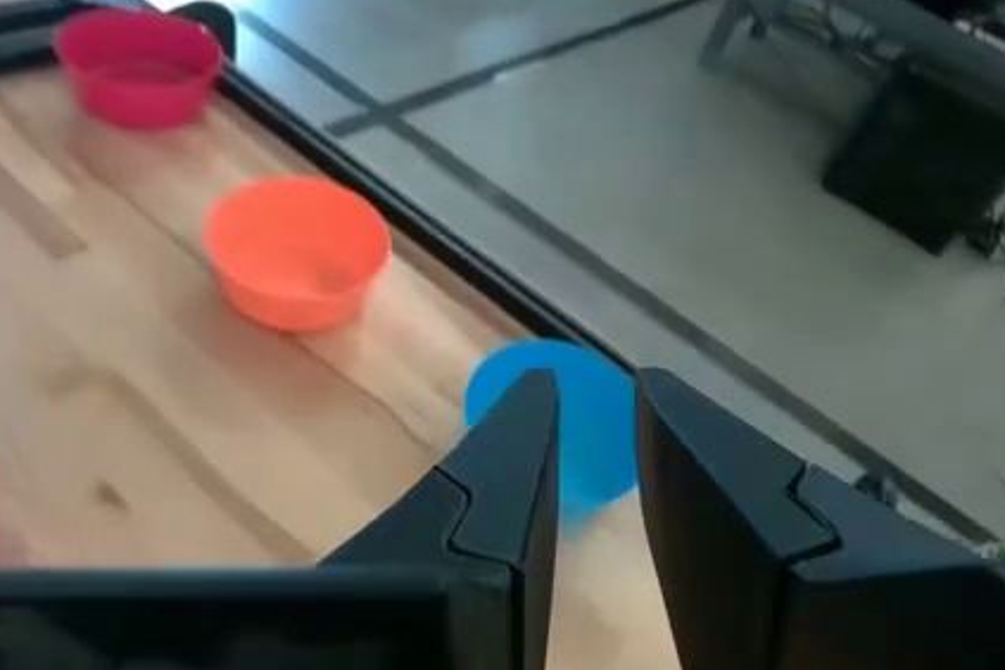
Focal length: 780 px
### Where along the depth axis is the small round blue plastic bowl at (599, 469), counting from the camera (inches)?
18.9 in

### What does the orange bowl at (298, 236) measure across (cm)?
11.3 cm

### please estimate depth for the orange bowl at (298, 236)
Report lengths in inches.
21.9 in

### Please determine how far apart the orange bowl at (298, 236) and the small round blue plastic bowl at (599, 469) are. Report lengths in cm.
26.9 cm

